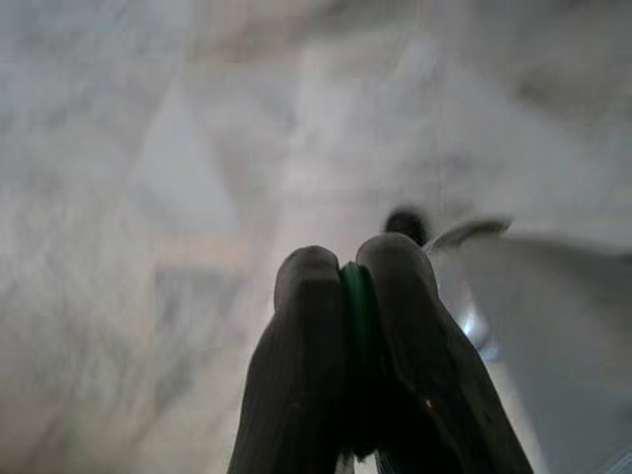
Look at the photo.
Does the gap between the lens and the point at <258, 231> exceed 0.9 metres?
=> no
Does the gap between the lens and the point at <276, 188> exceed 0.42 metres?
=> yes
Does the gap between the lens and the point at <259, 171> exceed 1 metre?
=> no
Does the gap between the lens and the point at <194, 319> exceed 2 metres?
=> no
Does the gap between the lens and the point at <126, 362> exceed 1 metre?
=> no
